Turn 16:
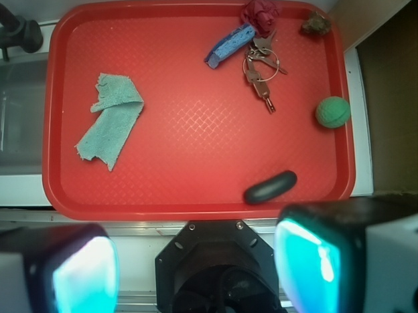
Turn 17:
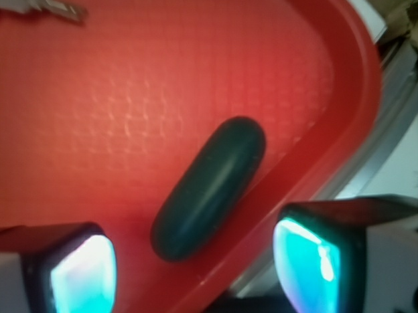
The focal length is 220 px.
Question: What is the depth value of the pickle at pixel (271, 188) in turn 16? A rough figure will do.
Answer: 28 centimeters.

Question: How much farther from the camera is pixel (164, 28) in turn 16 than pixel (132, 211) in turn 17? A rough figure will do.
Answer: 20 centimeters.

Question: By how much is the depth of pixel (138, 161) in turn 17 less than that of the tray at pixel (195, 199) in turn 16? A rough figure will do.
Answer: 18 centimeters.

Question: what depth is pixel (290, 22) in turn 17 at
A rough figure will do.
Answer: 13 centimeters.

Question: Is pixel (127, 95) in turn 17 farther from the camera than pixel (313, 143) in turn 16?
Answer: No.

